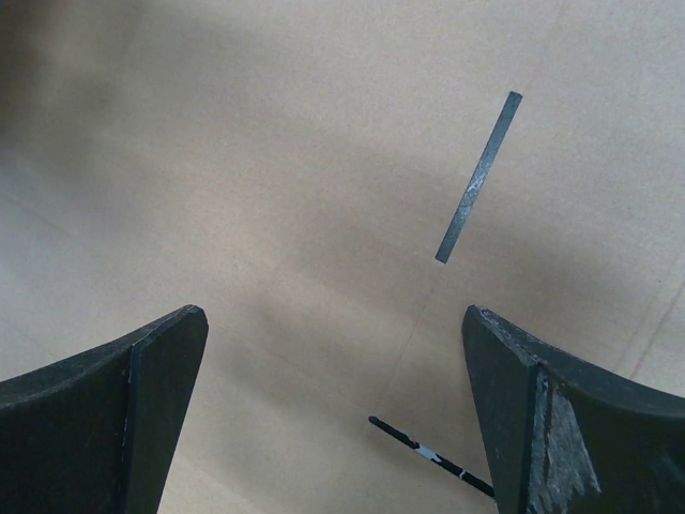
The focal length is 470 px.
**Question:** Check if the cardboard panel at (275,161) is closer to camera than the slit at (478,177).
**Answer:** No

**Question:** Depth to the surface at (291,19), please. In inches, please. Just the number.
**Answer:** 7.0

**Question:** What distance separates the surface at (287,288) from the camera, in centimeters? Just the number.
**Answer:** 17.7

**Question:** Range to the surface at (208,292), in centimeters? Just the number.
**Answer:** 19.0

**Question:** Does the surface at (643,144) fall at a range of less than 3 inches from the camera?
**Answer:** No

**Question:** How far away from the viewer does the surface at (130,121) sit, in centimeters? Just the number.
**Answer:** 20.5

